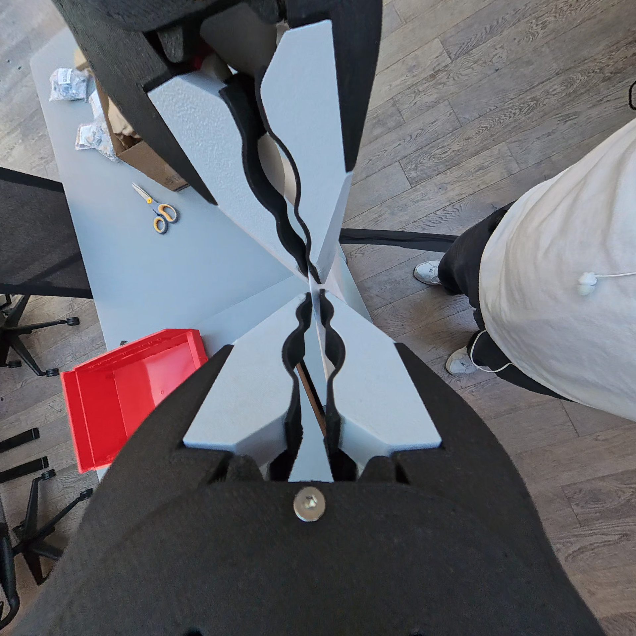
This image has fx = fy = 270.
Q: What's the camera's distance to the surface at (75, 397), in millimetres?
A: About 573 millimeters
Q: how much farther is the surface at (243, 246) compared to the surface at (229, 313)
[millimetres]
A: About 118 millimeters
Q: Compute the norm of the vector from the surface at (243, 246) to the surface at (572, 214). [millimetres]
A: About 641 millimeters
